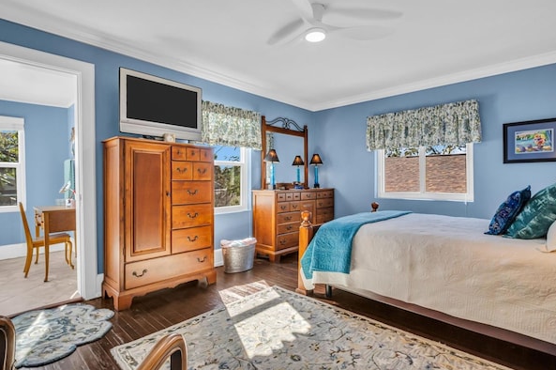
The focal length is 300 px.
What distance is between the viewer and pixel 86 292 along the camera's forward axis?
9.64ft

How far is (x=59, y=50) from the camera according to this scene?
9.09ft

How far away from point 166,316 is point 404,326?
6.47 ft

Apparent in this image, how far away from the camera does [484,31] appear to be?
9.08ft

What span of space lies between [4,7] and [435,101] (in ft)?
15.7

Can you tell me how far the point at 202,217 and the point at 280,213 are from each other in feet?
4.50

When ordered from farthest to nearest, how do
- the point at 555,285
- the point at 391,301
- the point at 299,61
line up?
the point at 299,61 > the point at 391,301 > the point at 555,285

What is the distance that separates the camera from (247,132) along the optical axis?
433 centimetres

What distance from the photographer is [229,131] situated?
410 centimetres

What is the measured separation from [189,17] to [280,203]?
2564 mm

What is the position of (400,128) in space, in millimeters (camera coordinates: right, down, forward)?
(1849, -856, 4380)

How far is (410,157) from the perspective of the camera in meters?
4.49

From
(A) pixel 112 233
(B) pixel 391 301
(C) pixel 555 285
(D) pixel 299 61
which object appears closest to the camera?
(C) pixel 555 285

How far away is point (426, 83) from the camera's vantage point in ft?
13.6

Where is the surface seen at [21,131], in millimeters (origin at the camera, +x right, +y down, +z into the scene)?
(-4125, -870, 4831)

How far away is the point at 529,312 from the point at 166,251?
2902 millimetres

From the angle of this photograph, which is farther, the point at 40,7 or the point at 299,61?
the point at 299,61

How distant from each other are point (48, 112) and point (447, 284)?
6.23 meters

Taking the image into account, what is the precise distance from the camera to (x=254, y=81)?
424 cm

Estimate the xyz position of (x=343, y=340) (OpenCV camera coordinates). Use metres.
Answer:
(0.47, 1.11, 2.12)

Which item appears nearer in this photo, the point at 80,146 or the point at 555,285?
the point at 555,285

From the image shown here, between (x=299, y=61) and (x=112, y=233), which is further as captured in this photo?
(x=299, y=61)

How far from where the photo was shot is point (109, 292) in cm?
289
